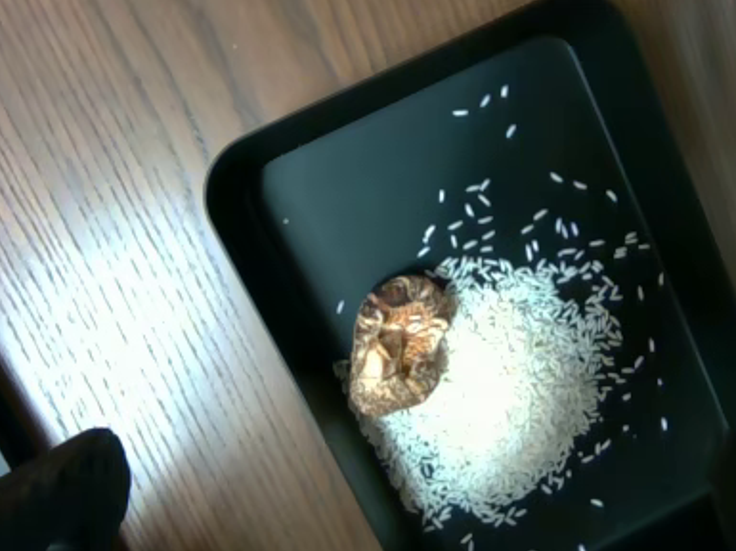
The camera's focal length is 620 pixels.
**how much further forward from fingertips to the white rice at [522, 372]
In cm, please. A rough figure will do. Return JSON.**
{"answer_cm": 17}

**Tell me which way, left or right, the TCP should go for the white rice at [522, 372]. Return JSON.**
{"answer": "right"}

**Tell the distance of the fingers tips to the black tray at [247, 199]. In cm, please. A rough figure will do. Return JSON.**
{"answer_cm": 20}

